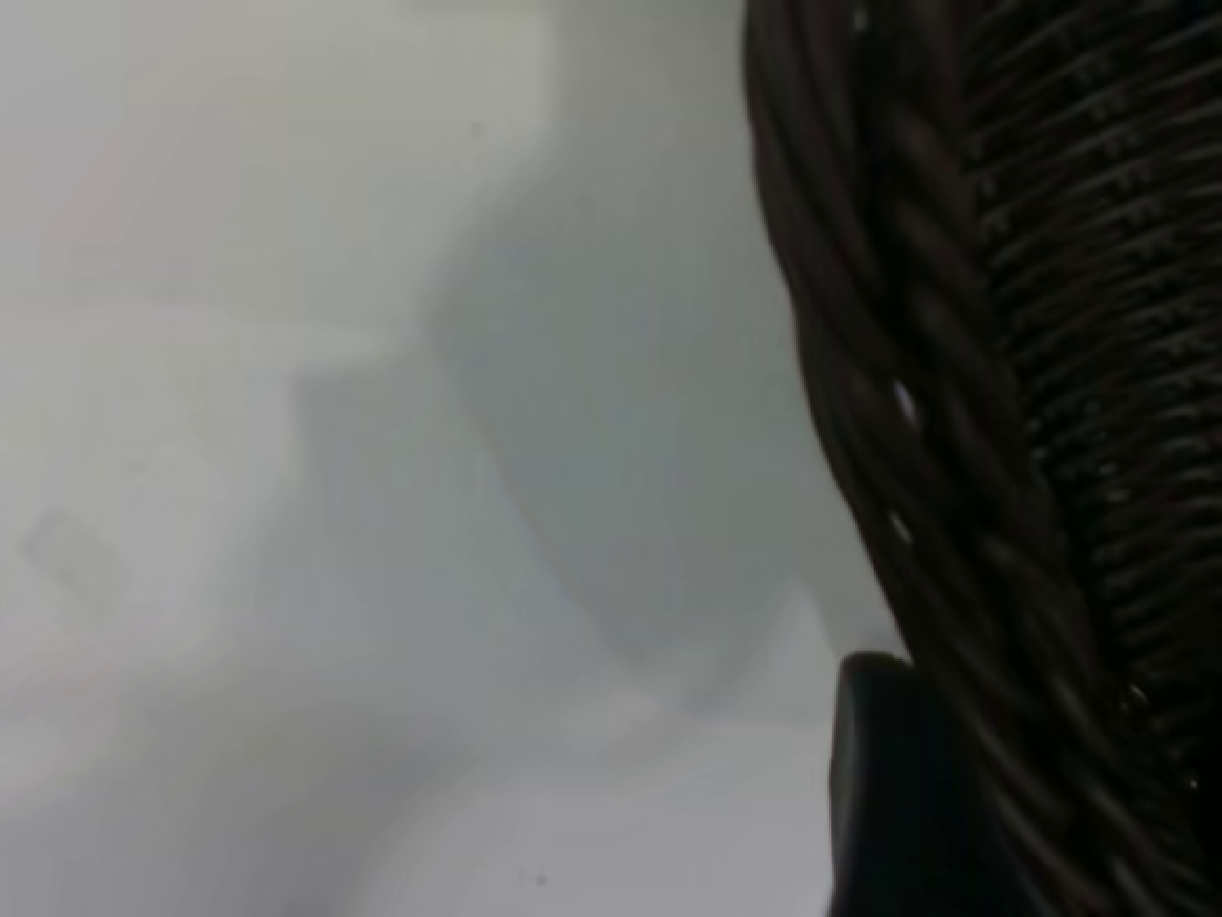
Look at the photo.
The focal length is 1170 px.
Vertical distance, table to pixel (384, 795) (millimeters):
0
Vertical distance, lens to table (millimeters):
206
